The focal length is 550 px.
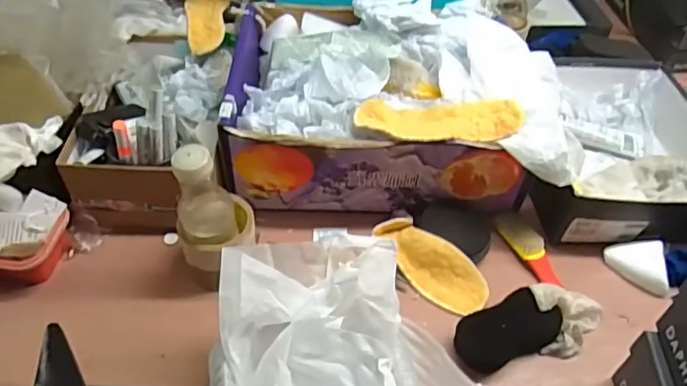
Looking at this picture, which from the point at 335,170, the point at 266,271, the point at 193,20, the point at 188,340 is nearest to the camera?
the point at 266,271

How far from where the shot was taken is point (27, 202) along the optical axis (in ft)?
2.135

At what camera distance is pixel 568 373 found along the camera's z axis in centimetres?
61.8

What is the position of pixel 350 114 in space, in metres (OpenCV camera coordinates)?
(0.009, -0.097, 0.686)

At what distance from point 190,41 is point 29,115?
0.251 metres

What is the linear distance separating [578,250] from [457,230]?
17.0 centimetres

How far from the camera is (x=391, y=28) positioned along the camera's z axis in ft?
2.457

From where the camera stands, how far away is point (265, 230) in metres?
0.739

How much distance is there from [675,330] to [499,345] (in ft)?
0.577

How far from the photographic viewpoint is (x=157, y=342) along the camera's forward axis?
615 mm

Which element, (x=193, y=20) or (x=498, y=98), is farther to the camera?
(x=193, y=20)

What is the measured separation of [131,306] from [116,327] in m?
0.026

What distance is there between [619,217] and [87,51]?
729 millimetres

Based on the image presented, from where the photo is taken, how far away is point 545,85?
0.686 meters

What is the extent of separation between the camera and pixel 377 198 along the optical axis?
73.9 centimetres

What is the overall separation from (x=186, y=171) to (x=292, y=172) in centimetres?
16.7

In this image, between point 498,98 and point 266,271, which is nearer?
point 266,271

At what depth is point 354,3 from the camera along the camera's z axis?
0.836 m

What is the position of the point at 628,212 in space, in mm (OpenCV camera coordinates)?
(372, 25, 719)

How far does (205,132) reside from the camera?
76.2cm

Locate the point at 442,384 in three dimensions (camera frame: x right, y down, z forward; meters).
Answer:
(0.097, 0.189, 0.544)

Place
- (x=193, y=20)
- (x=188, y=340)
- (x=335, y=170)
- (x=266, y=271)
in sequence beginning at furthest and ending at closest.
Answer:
(x=193, y=20) → (x=335, y=170) → (x=188, y=340) → (x=266, y=271)

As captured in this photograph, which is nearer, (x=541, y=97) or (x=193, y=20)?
(x=541, y=97)
